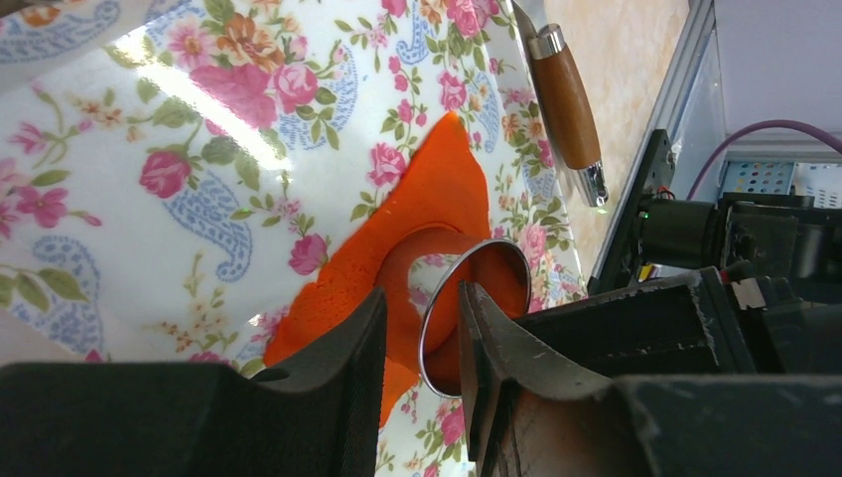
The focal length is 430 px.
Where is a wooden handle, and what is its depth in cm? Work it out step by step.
Location: (565, 106)
Edge pixels: (551, 57), (582, 168)
Apparent size = √((582 - 551)² + (168 - 57)²) = 115 px
Physical size ≈ 7.3 cm
Depth = focal length · physical size / apparent size = 430 · 7.3 / 115 = 27.3 cm
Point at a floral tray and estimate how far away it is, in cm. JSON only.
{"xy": [217, 123], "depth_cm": 13.1}
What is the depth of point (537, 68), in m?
0.246
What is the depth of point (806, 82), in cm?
53.4
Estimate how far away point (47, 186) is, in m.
0.105
